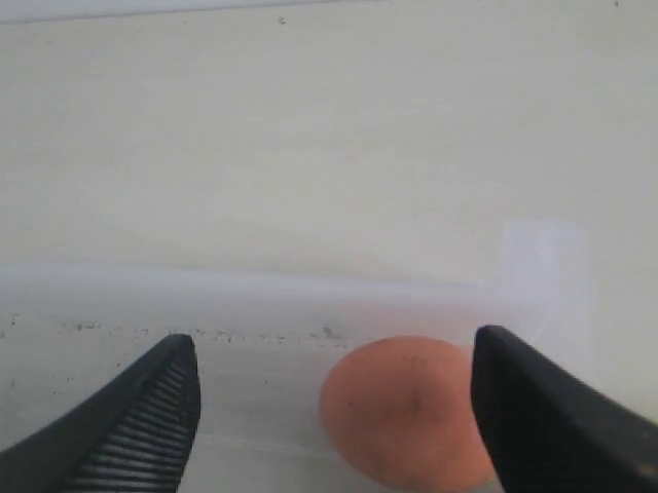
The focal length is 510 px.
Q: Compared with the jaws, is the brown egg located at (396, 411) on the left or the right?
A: Right.
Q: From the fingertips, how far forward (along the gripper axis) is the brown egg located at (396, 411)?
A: I'd say 17 mm.
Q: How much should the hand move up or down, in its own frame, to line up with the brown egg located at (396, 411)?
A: Move 26 mm down.
